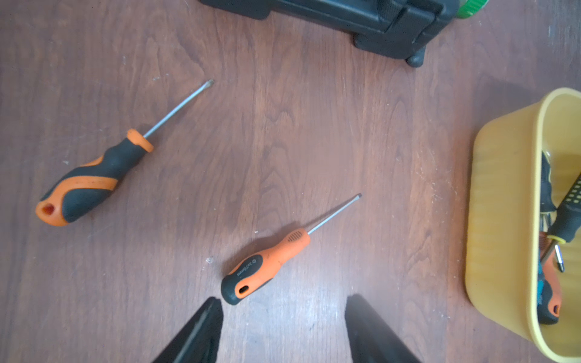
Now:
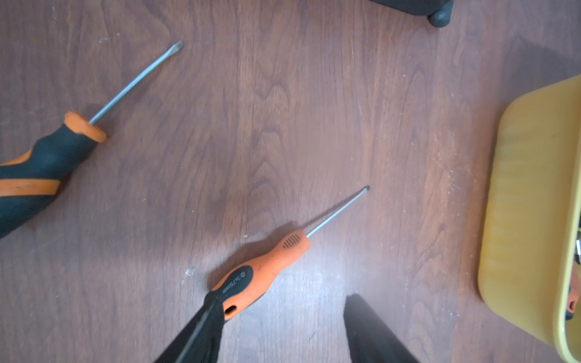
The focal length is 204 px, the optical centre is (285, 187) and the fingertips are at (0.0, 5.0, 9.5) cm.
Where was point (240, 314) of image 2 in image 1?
[251, 297]
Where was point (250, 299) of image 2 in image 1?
[260, 281]
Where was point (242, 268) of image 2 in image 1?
[253, 256]
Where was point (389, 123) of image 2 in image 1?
[377, 142]
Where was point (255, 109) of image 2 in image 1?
[267, 129]
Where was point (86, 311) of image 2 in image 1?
[124, 288]
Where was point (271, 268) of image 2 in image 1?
[277, 257]
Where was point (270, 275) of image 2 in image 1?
[277, 263]
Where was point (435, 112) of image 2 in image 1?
[416, 134]
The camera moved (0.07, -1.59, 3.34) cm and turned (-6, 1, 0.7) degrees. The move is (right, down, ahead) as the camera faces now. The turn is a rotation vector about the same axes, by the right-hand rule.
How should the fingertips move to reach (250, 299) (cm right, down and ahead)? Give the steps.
Match in image 1: (260, 281)
Lens distortion: small
Corrected for the turn = (260, 281) rotated by (6, -1, -0.7) degrees = (258, 257)
Disparity in y = 257 - 299 = -42 px
Pixels from centre = 257 - 187 = 70 px
Depth = (focal length · move down - pixels from centre · move ahead) / disparity = (204 · (-1.59) - 70 · 3.34) / (-42) = (-324.36 - 233.8) / (-42) = -558.16 / (-42) = 13.3 cm
Right of the camera ≈ -2.3 cm
Down from the camera ≈ 6.9 cm
Offset = (right, down, depth) - fingertips = (-2.3, 6.9, 13.3) - (0.0, 5.0, 9.5) = (-2.3, 1.9, 3.8) cm
Between the fingers? no
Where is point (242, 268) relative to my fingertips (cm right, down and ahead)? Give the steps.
Match in image 1: (253, 256)
Lens distortion: small
Corrected for the turn = (253, 256) rotated by (6, -1, -0.7) degrees = (251, 233)
Disparity in y = 233 - 268 = -35 px
Pixels from centre = 233 - 187 = 46 px
Depth = (focal length · move down - pixels from centre · move ahead) / disparity = (204 · (-1.59) - 46 · 3.34) / (-35) = (-324.36 - 153.64) / (-35) = -478 / (-35) = 13.7 cm
Right of the camera ≈ -2.9 cm
Down from the camera ≈ 5.1 cm
Offset = (right, down, depth) - fingertips = (-2.9, 5.1, 13.7) - (0.0, 5.0, 9.5) = (-2.9, 0.1, 4.2) cm
Between the fingers? no
